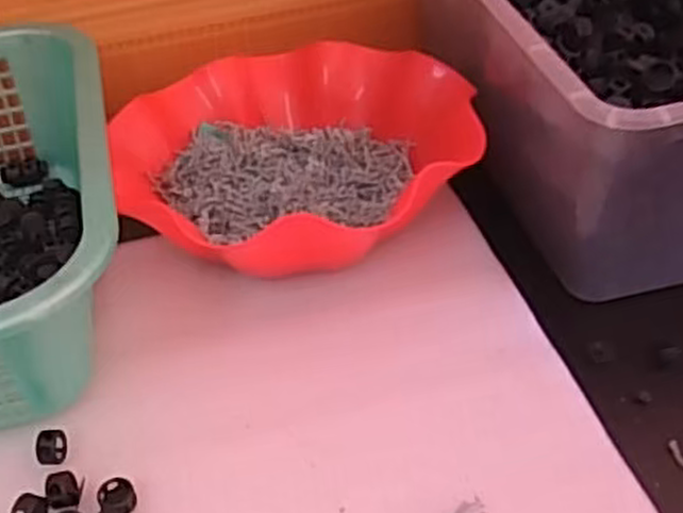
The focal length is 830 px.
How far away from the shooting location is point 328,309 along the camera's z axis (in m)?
0.47

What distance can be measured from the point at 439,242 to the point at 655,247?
116mm

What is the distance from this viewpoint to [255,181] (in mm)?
508

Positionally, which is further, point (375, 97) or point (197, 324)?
point (375, 97)

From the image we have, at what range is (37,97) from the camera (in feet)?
1.87

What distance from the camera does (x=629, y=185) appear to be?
415 millimetres

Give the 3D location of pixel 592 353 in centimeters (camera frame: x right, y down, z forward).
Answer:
(13.3, 5.2, 45.2)

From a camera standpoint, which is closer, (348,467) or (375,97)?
(348,467)

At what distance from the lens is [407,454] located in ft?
1.30

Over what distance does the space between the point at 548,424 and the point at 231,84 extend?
330 millimetres

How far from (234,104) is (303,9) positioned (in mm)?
95

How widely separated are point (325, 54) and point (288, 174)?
0.394 ft

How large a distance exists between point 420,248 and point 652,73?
153 mm

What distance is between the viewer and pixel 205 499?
0.38 meters

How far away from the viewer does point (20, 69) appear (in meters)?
0.56

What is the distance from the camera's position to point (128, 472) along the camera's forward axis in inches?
15.42

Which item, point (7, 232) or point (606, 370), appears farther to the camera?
point (7, 232)

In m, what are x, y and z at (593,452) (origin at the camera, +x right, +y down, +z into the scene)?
(0.117, 0.091, 0.392)

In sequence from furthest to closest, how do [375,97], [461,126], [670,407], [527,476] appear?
[375,97] > [461,126] > [670,407] > [527,476]

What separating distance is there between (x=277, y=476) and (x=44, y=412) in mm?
126

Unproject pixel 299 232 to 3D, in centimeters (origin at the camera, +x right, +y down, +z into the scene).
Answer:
(-2.2, -1.2, 42.4)

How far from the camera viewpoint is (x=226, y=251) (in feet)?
1.47

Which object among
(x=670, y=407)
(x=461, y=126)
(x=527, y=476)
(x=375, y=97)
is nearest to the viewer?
(x=527, y=476)
